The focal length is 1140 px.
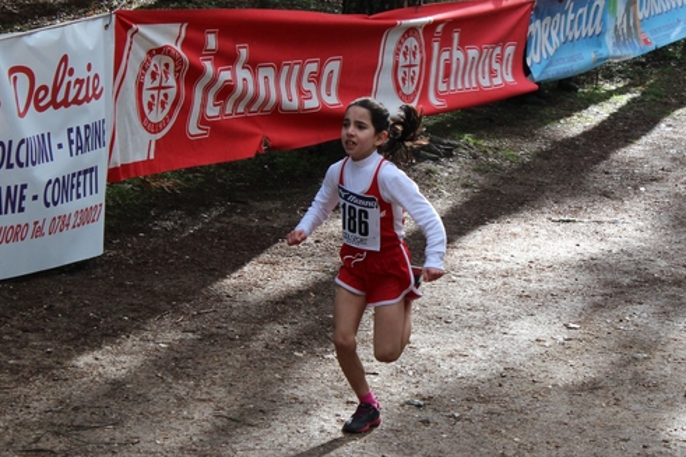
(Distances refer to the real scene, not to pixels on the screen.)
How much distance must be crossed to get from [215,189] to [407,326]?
14.1 feet

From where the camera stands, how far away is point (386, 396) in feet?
20.9

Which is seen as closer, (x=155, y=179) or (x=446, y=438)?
(x=446, y=438)

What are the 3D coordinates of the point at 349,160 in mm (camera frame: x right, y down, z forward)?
(36, -354, 5892)

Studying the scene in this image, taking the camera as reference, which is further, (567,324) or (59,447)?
(567,324)

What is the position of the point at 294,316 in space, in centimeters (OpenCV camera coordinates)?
(-32, 58, 752)

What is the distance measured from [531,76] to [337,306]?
23.9 ft

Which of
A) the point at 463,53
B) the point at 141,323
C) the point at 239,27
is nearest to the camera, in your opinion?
the point at 141,323

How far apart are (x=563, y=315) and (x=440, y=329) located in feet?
2.99

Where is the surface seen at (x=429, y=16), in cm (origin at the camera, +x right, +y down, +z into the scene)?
(82, -202, 1083)

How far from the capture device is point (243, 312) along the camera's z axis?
24.7ft

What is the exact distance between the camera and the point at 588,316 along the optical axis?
7.67m

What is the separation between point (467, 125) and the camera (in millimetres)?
12260

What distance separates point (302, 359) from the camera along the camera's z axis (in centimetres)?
685

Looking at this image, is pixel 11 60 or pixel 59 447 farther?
pixel 11 60

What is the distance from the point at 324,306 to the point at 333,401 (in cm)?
151

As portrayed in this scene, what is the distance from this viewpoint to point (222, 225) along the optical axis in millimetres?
9137

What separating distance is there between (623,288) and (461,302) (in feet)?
4.12

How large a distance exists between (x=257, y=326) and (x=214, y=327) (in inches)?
11.0

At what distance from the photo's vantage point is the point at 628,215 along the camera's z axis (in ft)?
32.7

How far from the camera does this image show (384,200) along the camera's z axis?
228 inches

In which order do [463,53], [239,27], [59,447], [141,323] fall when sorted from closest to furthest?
[59,447] → [141,323] → [239,27] → [463,53]

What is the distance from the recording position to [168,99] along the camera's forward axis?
8.50 meters
